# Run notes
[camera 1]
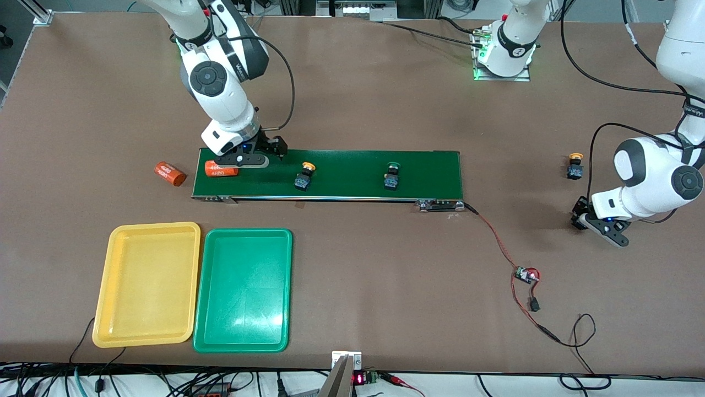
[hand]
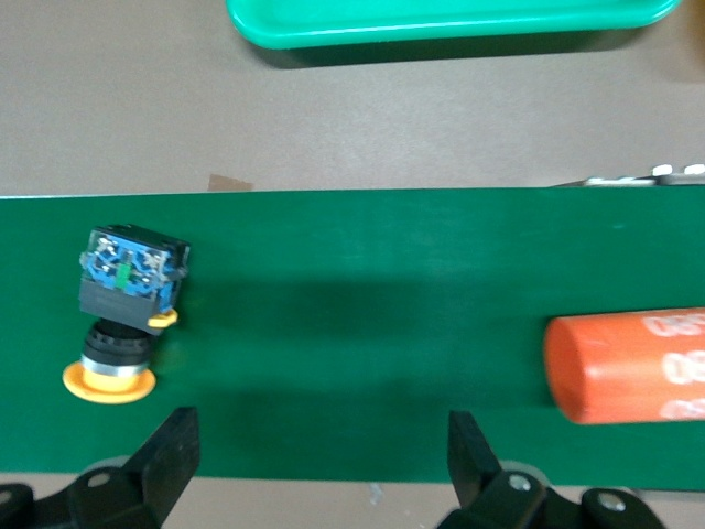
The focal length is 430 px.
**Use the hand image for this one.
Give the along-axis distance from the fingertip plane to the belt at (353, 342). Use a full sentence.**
Ignoring sideways offset, the belt at (353, 342) is ahead of the fingertips along the gripper's axis by 1.9 in.

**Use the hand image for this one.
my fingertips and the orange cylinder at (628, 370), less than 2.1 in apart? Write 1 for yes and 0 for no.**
0

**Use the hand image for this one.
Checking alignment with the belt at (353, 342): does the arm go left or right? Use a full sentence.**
Horizontally, the belt at (353, 342) is offset from the gripper to the right.

